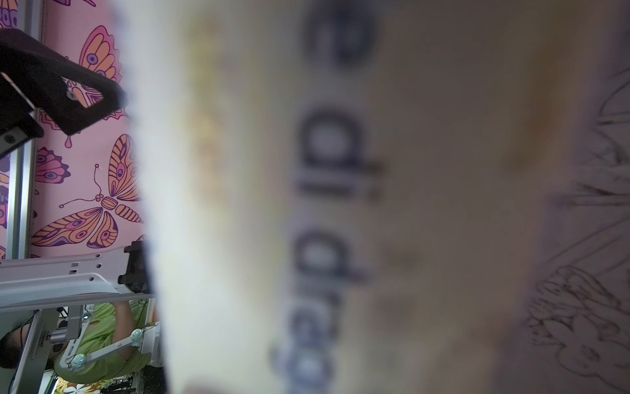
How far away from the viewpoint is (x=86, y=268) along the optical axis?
13.50 inches

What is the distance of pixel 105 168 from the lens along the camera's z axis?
0.579m

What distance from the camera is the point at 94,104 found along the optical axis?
0.535 feet

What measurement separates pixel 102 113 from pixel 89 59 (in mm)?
552

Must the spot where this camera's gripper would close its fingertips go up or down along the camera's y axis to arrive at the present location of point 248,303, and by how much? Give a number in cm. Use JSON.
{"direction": "up", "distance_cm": 3.3}

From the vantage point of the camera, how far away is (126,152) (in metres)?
0.594

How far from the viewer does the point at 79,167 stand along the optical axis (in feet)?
1.813

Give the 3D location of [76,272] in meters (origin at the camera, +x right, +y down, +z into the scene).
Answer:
(-0.354, 0.112, 0.336)

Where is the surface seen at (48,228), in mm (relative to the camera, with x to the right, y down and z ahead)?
(-654, 82, 553)

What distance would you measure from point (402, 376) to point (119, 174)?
77.4cm

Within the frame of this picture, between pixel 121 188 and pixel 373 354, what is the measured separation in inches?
30.56

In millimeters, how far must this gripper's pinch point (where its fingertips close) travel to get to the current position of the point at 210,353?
63

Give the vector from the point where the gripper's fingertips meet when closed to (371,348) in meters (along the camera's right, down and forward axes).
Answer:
(0.010, -0.026, -0.058)

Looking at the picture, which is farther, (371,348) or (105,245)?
(105,245)

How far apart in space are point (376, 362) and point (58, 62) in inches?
9.02

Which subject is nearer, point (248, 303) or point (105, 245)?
point (248, 303)

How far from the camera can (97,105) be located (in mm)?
163

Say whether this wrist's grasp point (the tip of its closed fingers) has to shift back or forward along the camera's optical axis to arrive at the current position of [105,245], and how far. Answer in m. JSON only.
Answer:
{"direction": "forward", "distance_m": 0.527}

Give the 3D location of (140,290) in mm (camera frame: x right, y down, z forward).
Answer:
(-278, 149, 364)

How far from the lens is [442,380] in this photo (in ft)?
0.126

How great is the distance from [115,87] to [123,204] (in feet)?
1.999

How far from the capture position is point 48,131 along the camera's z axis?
51.1 centimetres

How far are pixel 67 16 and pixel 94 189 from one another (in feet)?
1.196

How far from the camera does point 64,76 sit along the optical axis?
155 mm
